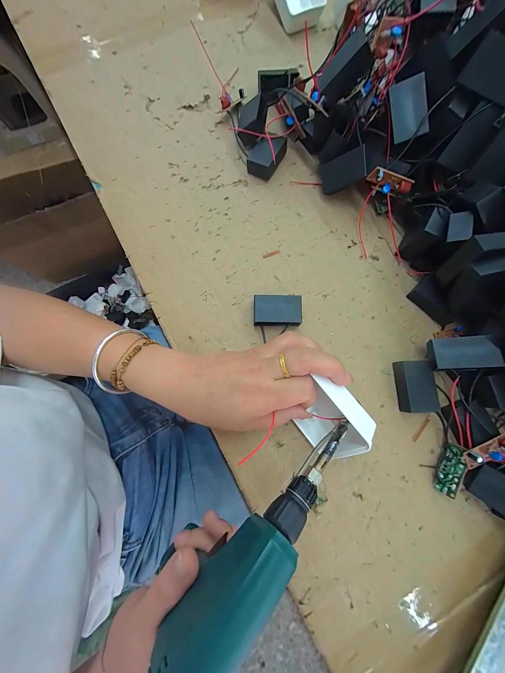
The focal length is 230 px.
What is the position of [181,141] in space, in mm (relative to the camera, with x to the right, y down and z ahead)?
(-88, -239, 287)

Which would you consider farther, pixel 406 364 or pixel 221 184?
pixel 221 184

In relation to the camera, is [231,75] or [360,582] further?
[231,75]

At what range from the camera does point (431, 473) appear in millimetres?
217

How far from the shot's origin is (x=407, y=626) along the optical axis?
0.19m

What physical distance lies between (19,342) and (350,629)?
0.37m

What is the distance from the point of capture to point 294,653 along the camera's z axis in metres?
0.84

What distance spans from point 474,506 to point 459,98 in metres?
0.36

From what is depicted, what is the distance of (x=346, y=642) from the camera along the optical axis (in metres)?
0.19

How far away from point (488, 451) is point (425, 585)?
0.417 ft

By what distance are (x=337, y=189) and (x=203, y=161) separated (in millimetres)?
163

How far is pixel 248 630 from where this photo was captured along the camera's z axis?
0.381 ft

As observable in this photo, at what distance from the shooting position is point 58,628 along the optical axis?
0.505ft

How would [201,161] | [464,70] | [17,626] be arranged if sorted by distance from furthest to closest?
1. [201,161]
2. [464,70]
3. [17,626]

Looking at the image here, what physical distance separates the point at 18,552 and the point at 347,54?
47.1 centimetres

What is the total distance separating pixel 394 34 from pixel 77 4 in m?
0.46

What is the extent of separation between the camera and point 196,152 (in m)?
0.29

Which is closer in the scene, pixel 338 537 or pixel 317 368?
pixel 317 368

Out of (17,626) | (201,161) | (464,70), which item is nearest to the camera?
(17,626)

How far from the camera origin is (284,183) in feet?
0.92

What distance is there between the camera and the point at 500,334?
21.1 cm

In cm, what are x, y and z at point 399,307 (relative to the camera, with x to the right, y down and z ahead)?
(15.8, -3.2, 25.2)

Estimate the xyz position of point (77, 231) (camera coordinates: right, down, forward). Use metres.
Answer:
(-0.657, -0.395, 0.878)
